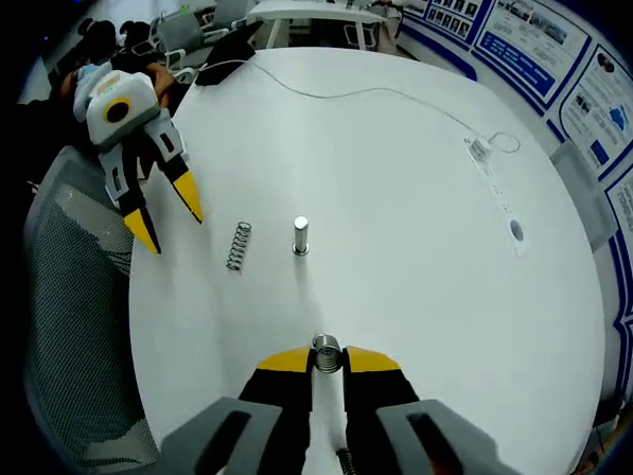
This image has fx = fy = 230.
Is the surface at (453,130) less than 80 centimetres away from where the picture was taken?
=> Yep
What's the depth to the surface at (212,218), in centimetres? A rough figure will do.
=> In this image, the depth of the surface at (212,218) is roughly 25 centimetres.
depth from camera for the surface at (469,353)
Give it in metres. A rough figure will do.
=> In camera coordinates, the surface at (469,353) has a depth of 0.19 metres.
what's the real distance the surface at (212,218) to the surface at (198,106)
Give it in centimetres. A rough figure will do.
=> The surface at (198,106) lies at a distance from the surface at (212,218) of about 29 centimetres.
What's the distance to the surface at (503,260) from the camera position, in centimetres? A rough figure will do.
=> The surface at (503,260) sits 25 centimetres from the camera.
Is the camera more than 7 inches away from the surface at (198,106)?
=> Yep
